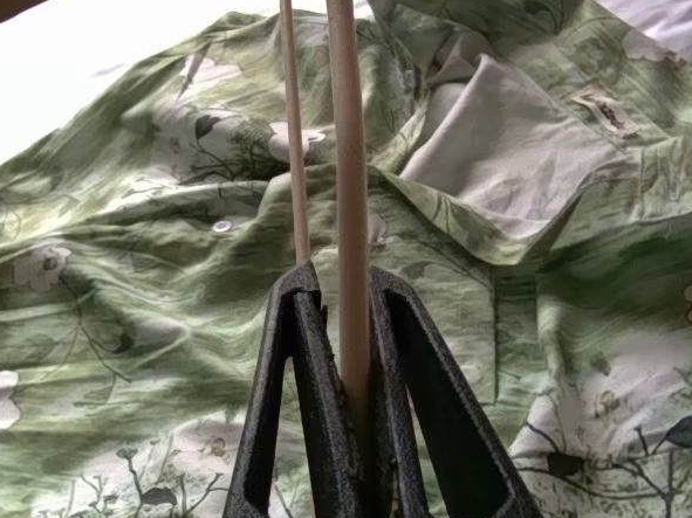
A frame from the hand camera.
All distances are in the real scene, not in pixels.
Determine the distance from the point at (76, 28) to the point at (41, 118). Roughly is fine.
My estimate is 13 centimetres.
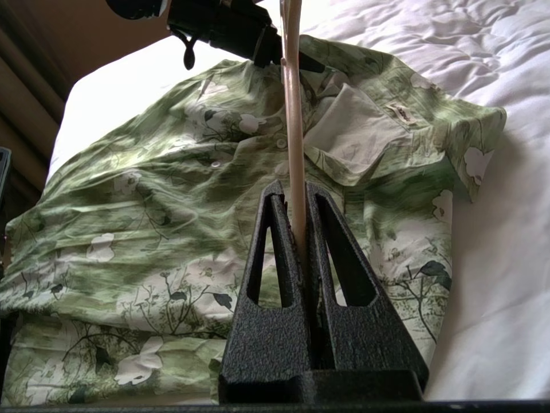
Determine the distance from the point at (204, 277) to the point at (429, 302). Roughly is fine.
My estimate is 20 centimetres.
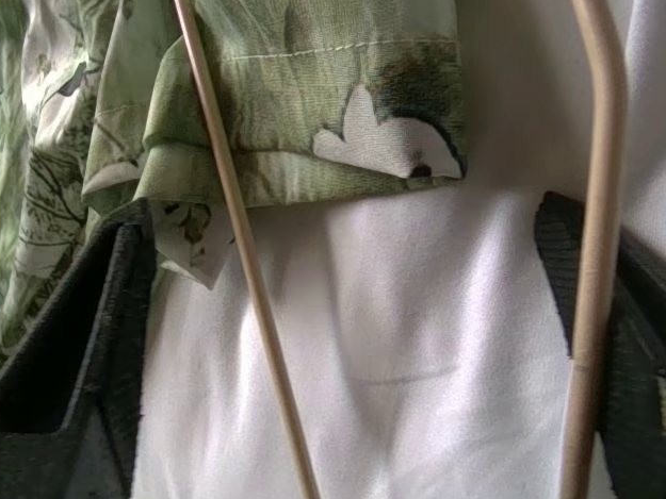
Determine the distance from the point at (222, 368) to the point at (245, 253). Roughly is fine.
My estimate is 5 centimetres.
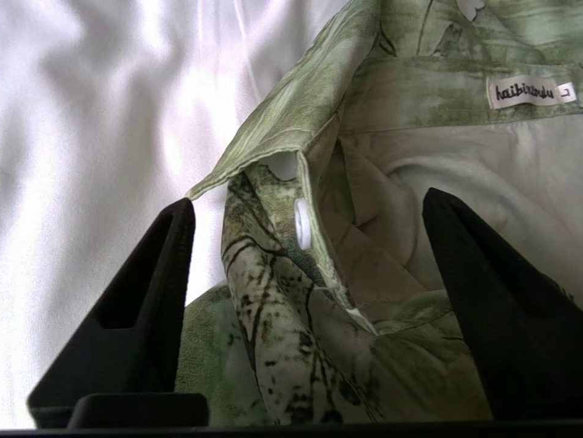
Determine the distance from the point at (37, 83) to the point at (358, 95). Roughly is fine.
My estimate is 13 centimetres.
